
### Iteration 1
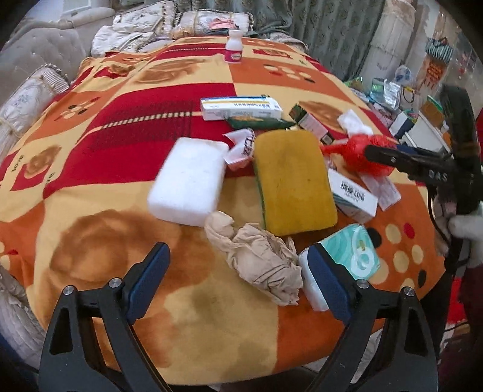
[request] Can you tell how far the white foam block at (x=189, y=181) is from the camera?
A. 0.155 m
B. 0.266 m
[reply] A

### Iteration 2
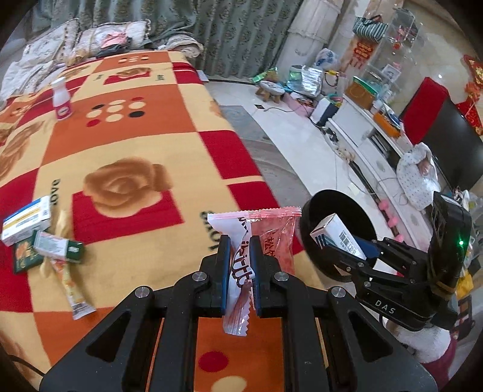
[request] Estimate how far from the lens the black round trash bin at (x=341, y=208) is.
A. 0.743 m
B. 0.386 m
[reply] B
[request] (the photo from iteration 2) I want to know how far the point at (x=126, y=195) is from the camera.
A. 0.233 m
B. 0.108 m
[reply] A
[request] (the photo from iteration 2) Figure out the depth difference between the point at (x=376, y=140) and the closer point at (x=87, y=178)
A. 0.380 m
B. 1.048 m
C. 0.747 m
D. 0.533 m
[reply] B
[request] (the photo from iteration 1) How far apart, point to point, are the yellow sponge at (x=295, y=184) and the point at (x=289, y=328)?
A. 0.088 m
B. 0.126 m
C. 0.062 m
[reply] B
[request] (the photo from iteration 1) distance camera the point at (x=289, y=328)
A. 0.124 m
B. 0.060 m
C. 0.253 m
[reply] A
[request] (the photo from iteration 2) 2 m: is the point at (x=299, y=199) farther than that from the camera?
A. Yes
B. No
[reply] B
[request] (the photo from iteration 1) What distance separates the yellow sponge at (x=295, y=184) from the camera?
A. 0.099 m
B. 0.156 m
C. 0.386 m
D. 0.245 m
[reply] B
